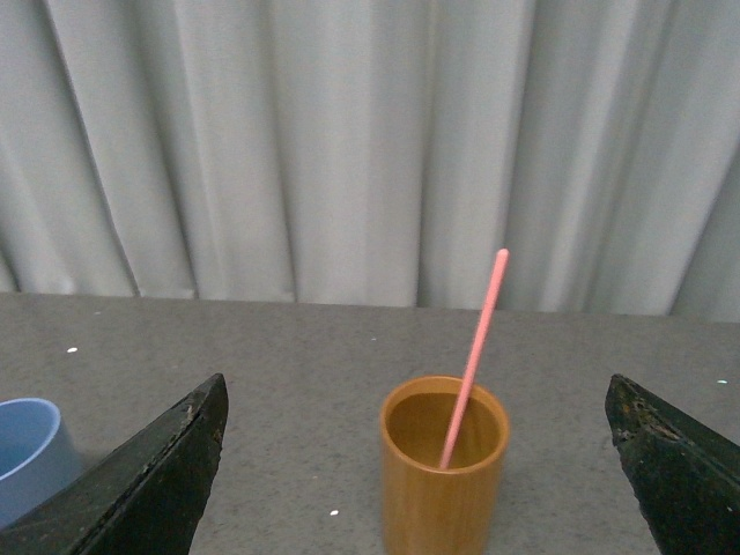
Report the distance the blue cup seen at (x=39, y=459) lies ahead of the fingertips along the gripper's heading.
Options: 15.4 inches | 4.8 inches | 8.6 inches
4.8 inches
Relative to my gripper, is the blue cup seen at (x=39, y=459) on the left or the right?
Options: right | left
left
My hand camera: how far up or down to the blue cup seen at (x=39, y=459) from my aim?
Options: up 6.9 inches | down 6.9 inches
down 6.9 inches
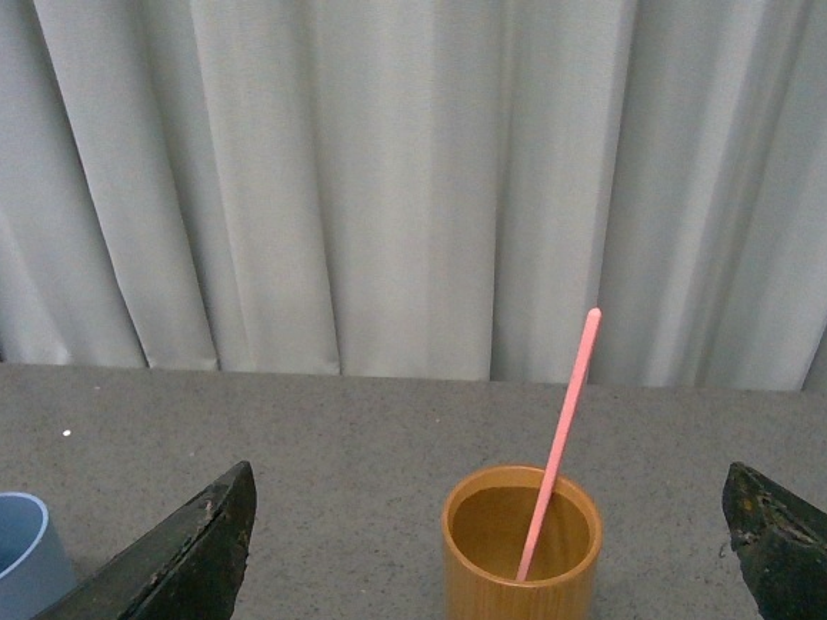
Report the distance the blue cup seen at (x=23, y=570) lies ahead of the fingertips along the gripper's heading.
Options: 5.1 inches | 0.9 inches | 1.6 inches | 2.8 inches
5.1 inches
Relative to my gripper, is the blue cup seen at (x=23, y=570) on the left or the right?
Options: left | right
left
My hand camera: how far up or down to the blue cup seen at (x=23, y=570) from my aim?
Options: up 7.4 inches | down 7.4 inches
down 7.4 inches
